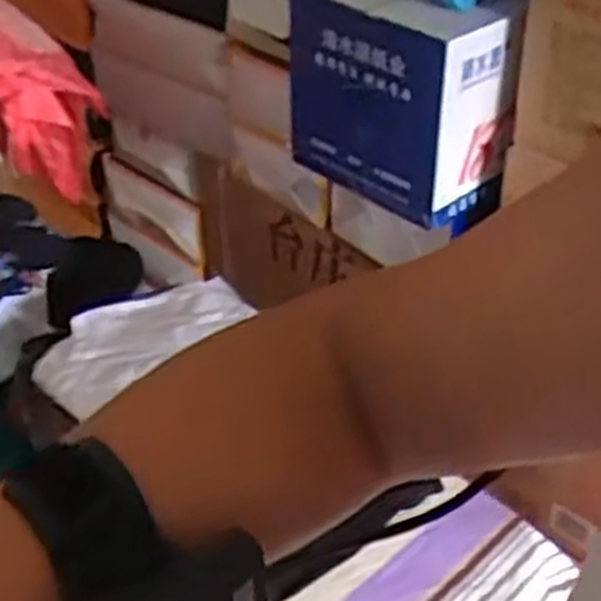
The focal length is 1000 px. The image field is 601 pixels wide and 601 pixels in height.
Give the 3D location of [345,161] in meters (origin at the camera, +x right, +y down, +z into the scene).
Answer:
(0.057, -0.178, 1.271)

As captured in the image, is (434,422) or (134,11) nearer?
(434,422)

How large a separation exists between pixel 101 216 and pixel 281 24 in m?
0.71

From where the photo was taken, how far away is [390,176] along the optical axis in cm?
121.9

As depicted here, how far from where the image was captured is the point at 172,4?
158.8 centimetres

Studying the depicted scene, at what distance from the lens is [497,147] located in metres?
1.24

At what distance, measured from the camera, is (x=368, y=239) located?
1523 millimetres

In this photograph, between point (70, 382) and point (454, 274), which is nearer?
point (454, 274)

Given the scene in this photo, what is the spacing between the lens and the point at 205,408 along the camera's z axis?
0.38 m

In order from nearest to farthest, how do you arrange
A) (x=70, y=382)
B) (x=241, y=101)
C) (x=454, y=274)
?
(x=454, y=274) → (x=70, y=382) → (x=241, y=101)

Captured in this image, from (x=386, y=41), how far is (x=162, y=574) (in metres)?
0.92

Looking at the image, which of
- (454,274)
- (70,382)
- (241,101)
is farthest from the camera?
(241,101)

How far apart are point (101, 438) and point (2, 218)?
3.297 feet

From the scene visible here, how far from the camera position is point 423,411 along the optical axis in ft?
1.25

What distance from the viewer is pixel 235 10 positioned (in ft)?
4.57

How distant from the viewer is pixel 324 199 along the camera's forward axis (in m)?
1.48

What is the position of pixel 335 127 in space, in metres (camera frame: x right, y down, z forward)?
(0.045, -0.219, 1.263)

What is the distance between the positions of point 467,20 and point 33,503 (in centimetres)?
96.4

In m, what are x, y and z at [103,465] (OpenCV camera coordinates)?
(-0.068, 0.057, 0.353)

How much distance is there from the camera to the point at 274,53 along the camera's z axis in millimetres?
1447

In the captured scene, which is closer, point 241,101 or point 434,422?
point 434,422

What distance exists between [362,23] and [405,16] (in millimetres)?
56

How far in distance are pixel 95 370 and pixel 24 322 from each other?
0.18 m
